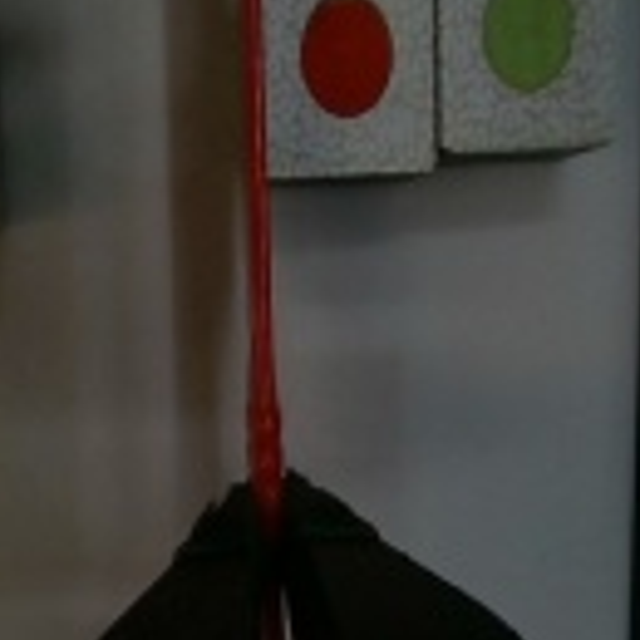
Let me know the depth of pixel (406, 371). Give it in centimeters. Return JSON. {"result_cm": 20.9}
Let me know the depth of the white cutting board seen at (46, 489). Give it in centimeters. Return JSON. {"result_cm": 20.1}
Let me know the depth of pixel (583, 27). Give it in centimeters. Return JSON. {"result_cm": 18.8}
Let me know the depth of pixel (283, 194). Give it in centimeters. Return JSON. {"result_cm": 20.5}
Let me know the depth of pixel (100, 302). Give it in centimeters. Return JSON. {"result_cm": 20.1}
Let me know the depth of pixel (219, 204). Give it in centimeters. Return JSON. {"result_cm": 20.3}
